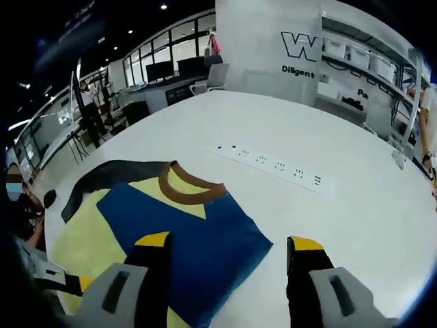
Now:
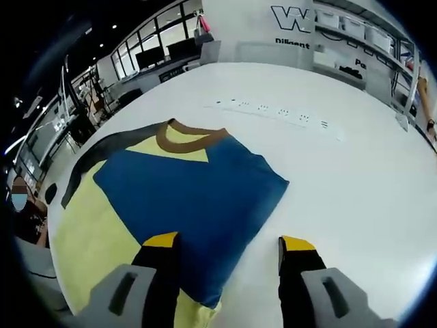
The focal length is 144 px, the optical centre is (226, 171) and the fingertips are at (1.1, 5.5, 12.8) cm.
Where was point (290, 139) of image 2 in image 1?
[281, 200]
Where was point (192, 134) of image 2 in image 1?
[192, 185]
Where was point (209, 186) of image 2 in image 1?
[205, 242]
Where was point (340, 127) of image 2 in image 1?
[332, 182]
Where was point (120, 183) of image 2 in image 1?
[123, 217]
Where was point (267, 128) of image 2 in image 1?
[262, 186]
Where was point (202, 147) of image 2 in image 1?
[201, 202]
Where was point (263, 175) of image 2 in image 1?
[251, 238]
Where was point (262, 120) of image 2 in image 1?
[259, 175]
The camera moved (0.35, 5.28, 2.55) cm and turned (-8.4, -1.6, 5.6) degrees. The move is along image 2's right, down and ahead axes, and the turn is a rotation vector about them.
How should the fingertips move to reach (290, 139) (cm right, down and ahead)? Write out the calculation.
In image 1: (281, 200)
Lens distortion: too large to triangulate
Estimated depth ≈ 19.8 cm
Right of the camera ≈ 9.6 cm
Down from the camera ≈ -4.7 cm
Offset = (right, down, depth) - fingertips = (9.6, -4.7, 19.8) - (1.1, 5.5, 12.8) = (8.5, -10.2, 7.0) cm
If I closed now, would that point be between the fingertips? no
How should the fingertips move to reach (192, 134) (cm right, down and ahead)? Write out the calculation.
In image 1: (192, 185)
Lens distortion: small
With the camera's turn undone = (192, 185) rotated by (8.4, 1.6, -5.6) degrees = (197, 167)
Shift in y = 167 - 134 = 33 px
Pixels from centre = 167 - 171 = -4 px
Depth = (focal length * move down - pixels from centre * move ahead) / shift = (144 * 5.28 - (-4) * 2.55) / 33 = (760.32 - (-10.2)) / 33 = 770.52 / 33 = 23.3 cm
Right of the camera ≈ -5.8 cm
Down from the camera ≈ -6.1 cm
Offset = (right, down, depth) - fingertips = (-5.8, -6.1, 23.3) - (1.1, 5.5, 12.8) = (-6.9, -11.6, 10.5) cm
If I closed now, would that point be between the fingertips? no
